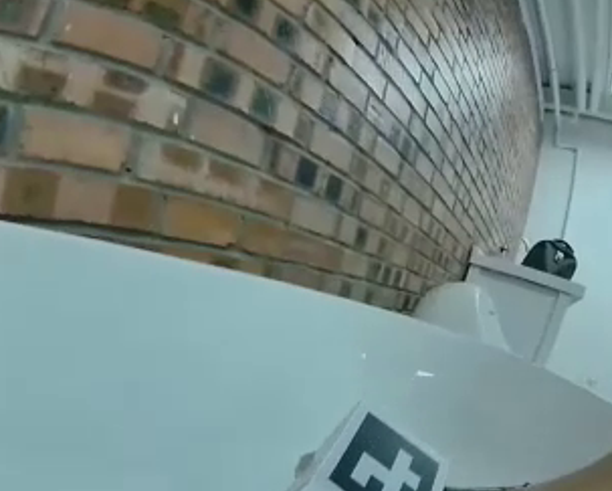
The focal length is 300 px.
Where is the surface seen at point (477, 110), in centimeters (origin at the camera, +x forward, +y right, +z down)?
(107.6, 60.9, -50.8)

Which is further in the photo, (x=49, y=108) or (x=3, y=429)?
(x=49, y=108)

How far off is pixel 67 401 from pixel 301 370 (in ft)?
0.924

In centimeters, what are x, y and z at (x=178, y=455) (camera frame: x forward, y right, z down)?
(26.1, -13.9, 22.7)

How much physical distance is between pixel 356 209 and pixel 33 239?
0.535 metres

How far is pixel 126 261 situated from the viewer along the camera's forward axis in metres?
0.259

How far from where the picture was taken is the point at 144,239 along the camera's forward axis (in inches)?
12.87

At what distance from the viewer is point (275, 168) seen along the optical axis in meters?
0.459

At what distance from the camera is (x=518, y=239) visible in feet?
8.176

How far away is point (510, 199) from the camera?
1.821 meters

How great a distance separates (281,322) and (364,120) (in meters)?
0.422

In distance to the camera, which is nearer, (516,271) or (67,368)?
(67,368)

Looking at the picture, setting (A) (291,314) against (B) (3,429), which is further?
(A) (291,314)

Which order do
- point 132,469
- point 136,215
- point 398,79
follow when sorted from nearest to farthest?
point 132,469 < point 136,215 < point 398,79

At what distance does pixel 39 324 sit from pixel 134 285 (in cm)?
9.3

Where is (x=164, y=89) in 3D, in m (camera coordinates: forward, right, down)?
(0.322, -0.147, -0.181)

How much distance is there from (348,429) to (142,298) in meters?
0.228

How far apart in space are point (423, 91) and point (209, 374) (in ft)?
2.587

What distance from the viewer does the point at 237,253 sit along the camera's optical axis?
1.411ft

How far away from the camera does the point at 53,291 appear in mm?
203

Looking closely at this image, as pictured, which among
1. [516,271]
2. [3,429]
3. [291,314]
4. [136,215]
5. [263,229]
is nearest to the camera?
[3,429]

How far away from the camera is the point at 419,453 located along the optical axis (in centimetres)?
12.9

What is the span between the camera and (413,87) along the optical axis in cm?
71.0
